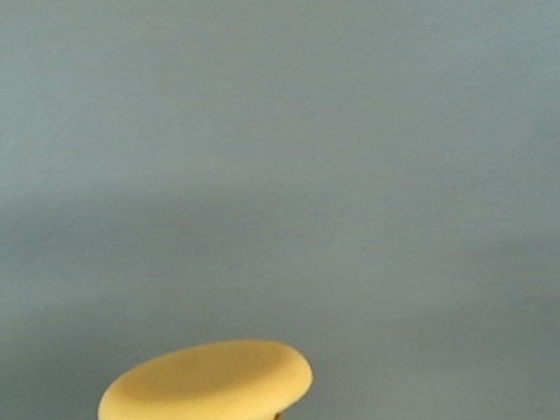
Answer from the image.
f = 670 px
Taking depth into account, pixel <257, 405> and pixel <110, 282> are 7.9in apart.
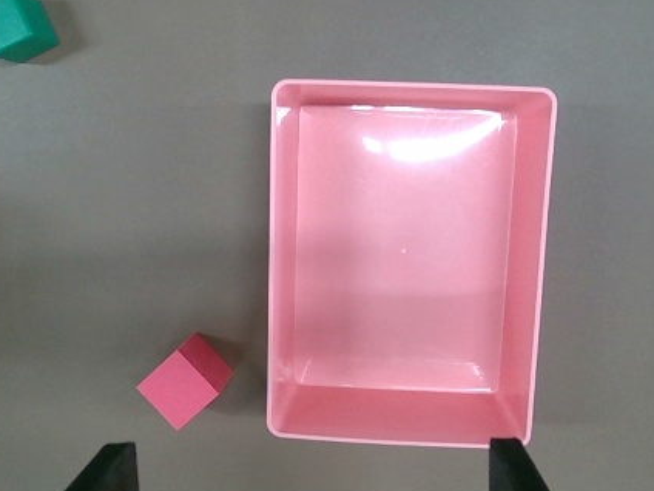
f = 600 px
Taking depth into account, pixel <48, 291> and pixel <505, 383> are 19.4in apart.
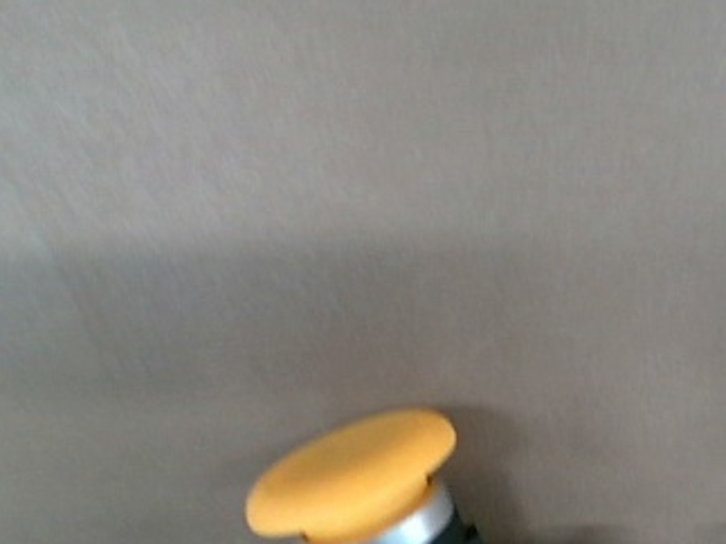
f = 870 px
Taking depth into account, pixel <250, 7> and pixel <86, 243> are 2.3in apart.
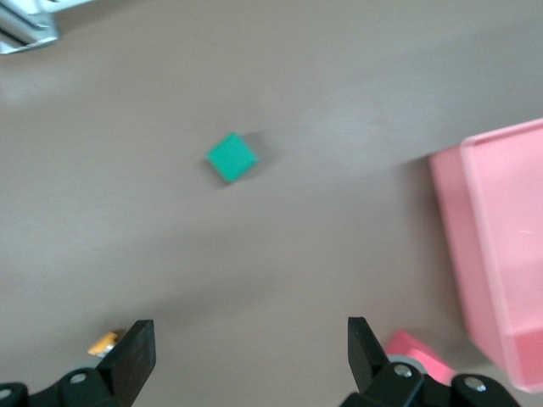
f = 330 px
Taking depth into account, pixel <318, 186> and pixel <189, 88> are 9.2in apart.
